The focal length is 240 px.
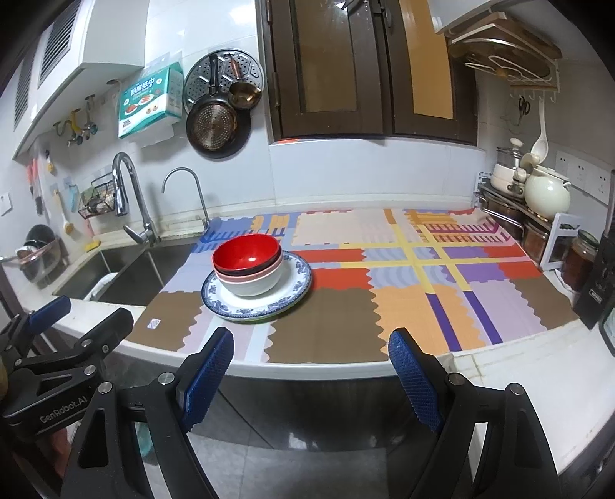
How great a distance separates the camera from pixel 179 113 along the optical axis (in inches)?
22.08

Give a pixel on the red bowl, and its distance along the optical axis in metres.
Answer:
(246,252), 0.457 metres

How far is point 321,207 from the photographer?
0.774m

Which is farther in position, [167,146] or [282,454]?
[282,454]

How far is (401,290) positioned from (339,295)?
4.70 inches

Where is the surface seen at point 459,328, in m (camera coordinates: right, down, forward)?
(0.245, 0.107, 0.329)

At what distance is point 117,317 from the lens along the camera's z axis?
0.109m

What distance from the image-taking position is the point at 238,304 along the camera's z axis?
40.3 centimetres

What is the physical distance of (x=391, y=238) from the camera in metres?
0.603

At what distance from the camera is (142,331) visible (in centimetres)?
37.6

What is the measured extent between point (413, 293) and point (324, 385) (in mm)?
232

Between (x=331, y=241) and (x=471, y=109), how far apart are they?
751mm

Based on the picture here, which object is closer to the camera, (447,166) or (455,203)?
(447,166)

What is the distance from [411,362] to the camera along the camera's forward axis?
0.086 m

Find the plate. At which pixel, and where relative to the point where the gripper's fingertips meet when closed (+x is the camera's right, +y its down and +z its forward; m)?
(296, 278), offset (-0.029, -0.009, 0.322)

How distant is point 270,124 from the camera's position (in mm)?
678

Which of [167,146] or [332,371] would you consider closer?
[332,371]

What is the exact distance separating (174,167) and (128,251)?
45.3 cm

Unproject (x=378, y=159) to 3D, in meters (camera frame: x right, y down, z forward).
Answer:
(0.215, -0.334, 0.686)
